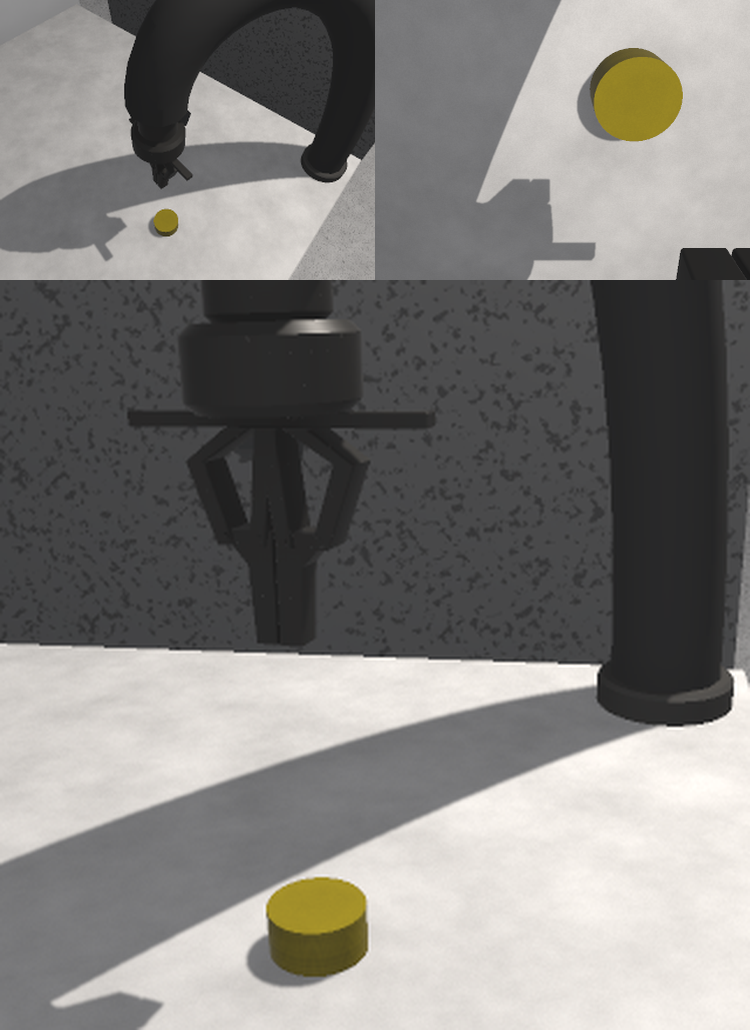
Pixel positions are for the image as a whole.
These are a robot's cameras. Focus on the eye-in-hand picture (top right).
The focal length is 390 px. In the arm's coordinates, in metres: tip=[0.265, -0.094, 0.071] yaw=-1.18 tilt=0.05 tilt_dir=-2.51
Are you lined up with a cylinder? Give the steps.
Cylinder: at (635, 94)
Going straight down, the gripper lands at: (624, 96)
Offset right in the image ≈ 0.006 m
Offset up in the image ≈ 0.001 m
Image right, in the arm's axes = (cos(yaw), sin(yaw)) = (cos(-1.18), sin(-1.18)) = (0.381, -0.925)
Image up, in the arm's axes = (-sin(yaw), cos(yaw)) = (0.925, 0.381)
Move = offset right × image right + offset up × image up = 0.006 × (0.381, -0.925) + 0.001 × (0.925, 0.381) = (0.003, -0.005) m
New position = tip + move = (0.265, -0.094) + (0.003, -0.005) = (0.268, -0.099) m
Distance to move = √(0.003² + (-0.005)²) = 0.006 m
Lined up (within 0.02 m)? 0.006 < 0.02, so yes
